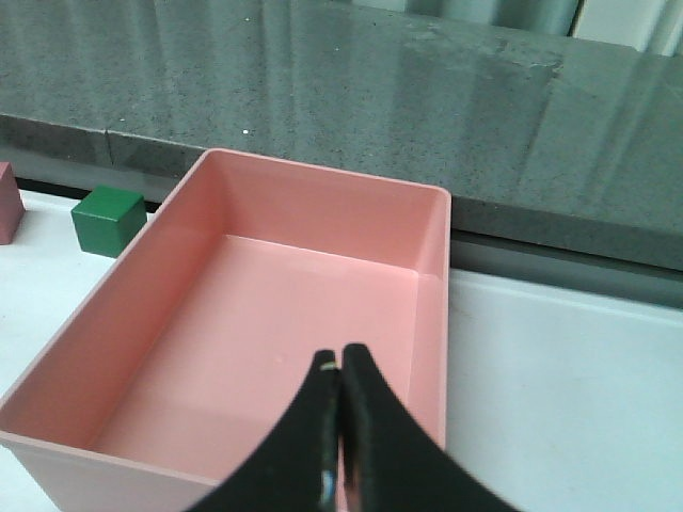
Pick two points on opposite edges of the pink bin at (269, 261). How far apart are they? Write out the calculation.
Real size ≈ 24.5 cm
Opposite edges: (62, 328), (446, 337)
Size in pixels = √((446 − 62)² + (337 − 328)²) = 384 px
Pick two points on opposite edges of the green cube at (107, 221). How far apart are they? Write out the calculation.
Real size ≈ 6.6 cm
Opposite edges: (101, 254), (114, 189)
Size in pixels = √((114 − 101)² + (254 − 189)²) = 66 px
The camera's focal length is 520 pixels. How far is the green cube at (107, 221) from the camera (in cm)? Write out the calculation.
Distance from the camera = focal length × real size / size in pixels = 520 × 6.6 / 66 = 52.0 cm
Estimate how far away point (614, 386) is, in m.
0.466
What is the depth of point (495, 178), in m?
0.542
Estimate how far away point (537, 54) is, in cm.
88.5
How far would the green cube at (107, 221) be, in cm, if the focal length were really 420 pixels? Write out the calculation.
Distance from the camera = focal length × real size / size in pixels = 420 × 6.6 / 66 = 42.0 cm
